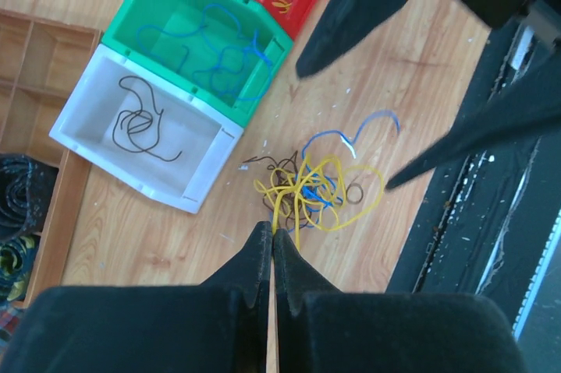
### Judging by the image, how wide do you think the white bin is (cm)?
11.9

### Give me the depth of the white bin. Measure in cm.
43.4

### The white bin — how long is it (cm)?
18.6

